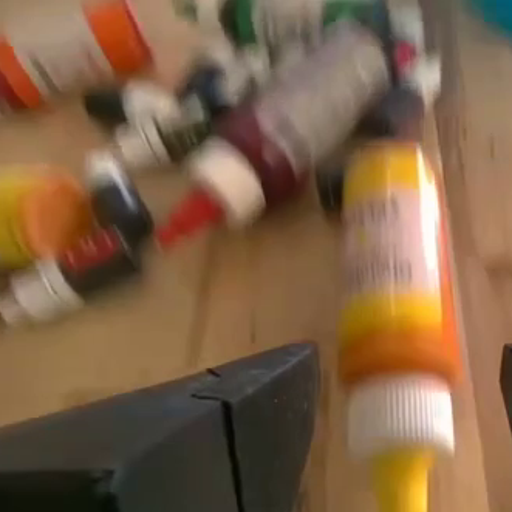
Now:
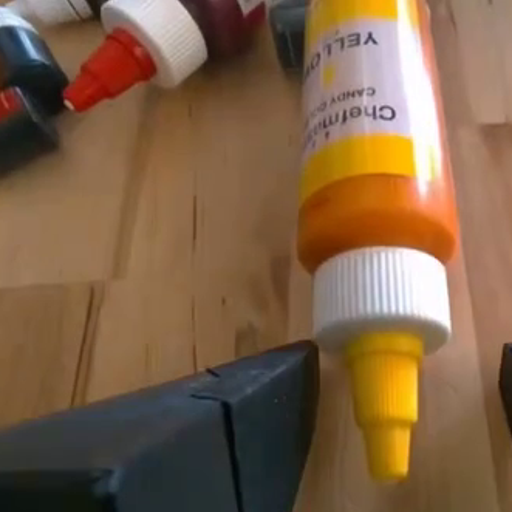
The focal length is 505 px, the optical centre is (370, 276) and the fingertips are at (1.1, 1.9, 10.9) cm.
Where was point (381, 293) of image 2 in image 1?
[400, 417]
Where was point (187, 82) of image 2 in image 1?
[249, 225]
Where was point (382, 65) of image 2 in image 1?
[404, 229]
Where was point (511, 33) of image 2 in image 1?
[510, 182]
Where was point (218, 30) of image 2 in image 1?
[275, 185]
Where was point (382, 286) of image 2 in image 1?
[402, 412]
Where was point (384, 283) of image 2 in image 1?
[403, 409]
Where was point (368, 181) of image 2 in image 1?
[395, 324]
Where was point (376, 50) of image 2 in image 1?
[399, 216]
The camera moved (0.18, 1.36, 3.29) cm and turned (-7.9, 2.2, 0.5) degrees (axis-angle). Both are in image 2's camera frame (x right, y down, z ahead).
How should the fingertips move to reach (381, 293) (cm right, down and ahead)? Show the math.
Same point in image 1: (400, 417)
Lens distortion: small
Corrected for the turn = (400, 417) rotated by (7.9, -2.2, -0.5) degrees = (381, 344)
Disparity in y = 344 - 293 = 51 px
Pixels from centre = 344 - 276 = 68 px
Depth = (focal length * move down - pixels from centre * move ahead) / disparity = (505 * 1.36 - 68 * 3.29) / 51 = (686.8 - 223.72) / 51 = 463.08 / 51 = 9.1 cm
Right of the camera = (x - centre x) * depth / focal length = (381 - 370) * 9.1 / 505 = 0.2 cm
Down from the camera = (y - centre y) * depth / focal length = (293 - 276) * 9.1 / 505 = 0.3 cm
Offset = (right, down, depth) - fingertips = (0.2, 0.3, 9.1) - (1.1, 1.9, 10.9) = (-0.9, -1.6, -1.8) cm
Between the fingers? no
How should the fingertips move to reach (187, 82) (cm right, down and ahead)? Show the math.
Same point in image 1: (249, 225)
Lens distortion: small
Corrected for the turn = (249, 225) rotated by (7.9, -2.2, -0.5) degrees = (224, 153)
Disparity in y = 153 - 82 = 71 px
Pixels from centre = 153 - 276 = -123 px
Depth = (focal length * move down - pixels from centre * move ahead) / disparity = (505 * 1.36 - (-123) * 3.29) / 71 = (686.8 - (-404.67)) / 71 = 1091.47 / 71 = 15.4 cm
Right of the camera = (x - centre x) * depth / focal length = (187 - 370) * 15.4 / 505 = -5.6 cm
Down from the camera = (y - centre y) * depth / focal length = (82 - 276) * 15.4 / 505 = -5.9 cm
Offset = (right, down, depth) - fingertips = (-5.6, -5.9, 15.4) - (1.1, 1.9, 10.9) = (-6.7, -7.8, 4.5) cm
Between the fingers? no
